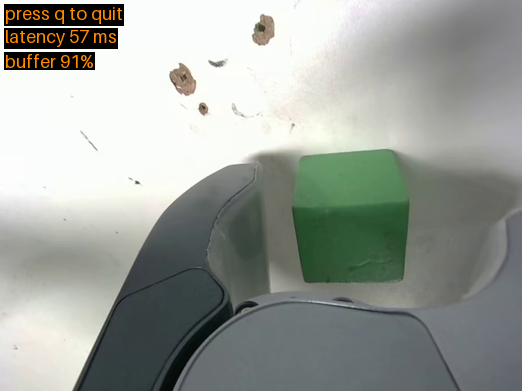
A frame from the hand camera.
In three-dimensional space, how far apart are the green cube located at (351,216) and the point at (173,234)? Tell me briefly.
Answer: Roughly 0.060 m in a straight line.
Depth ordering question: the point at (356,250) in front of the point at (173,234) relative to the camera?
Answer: No
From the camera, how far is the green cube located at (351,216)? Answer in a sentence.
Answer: It's about 0.110 m away.
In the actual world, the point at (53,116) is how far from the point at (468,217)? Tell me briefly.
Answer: Just about 0.209 m.
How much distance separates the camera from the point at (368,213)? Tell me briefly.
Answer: Depth: 0.109 m.
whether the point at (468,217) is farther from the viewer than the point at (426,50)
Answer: Yes
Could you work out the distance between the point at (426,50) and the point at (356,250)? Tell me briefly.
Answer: Just about 0.077 m.
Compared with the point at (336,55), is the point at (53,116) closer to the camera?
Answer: No
